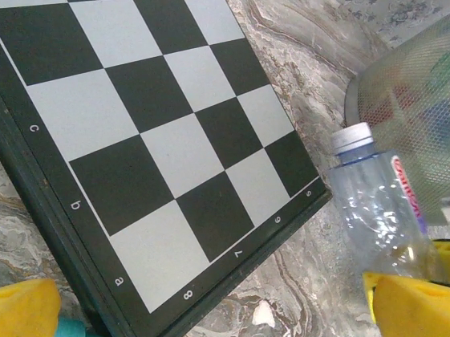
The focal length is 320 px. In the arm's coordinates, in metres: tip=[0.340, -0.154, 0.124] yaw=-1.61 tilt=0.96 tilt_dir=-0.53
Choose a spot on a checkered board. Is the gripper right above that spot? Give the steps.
Checkered board: pixel (140, 99)
Spot straight below the gripper: (134, 294)
Error right in the image ≈ -0.007 m
Error up in the image ≈ 0.101 m
Image right, in the arm's axes = (cos(yaw), sin(yaw)) = (cos(-1.61), sin(-1.61)) = (-0.039, -0.999)
Image up, in the arm's axes = (-sin(yaw), cos(yaw)) = (0.999, -0.039)
Move = error right · image right + error up · image up = -0.007 · (-0.039, -0.999) + 0.101 · (0.999, -0.039) = (0.101, 0.003) m
New position = tip + move = (0.340, -0.154) + (0.101, 0.003) = (0.441, -0.151) m
Distance to move = √(0.101² + 0.003²) = 0.101 m
Lined up (within 0.02 m)? 0.101 ≥ 0.02, so no
